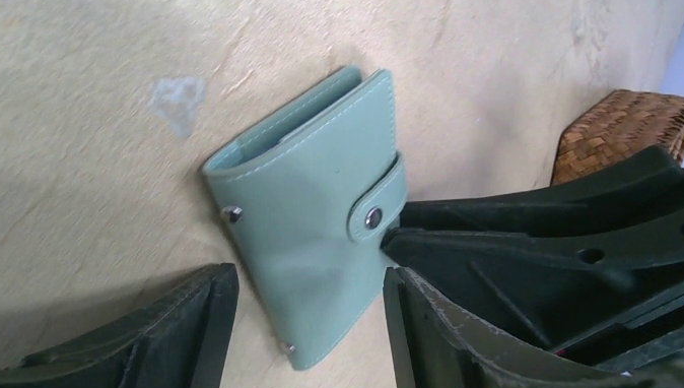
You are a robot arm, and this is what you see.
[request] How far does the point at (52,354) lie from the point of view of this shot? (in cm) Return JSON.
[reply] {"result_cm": 7.2}
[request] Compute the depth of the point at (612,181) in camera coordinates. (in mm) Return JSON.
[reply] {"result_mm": 197}
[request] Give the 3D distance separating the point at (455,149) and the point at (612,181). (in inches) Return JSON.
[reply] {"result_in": 3.2}
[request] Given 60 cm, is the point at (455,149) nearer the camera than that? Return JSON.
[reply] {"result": true}
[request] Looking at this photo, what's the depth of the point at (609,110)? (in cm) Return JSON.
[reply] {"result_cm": 43.4}
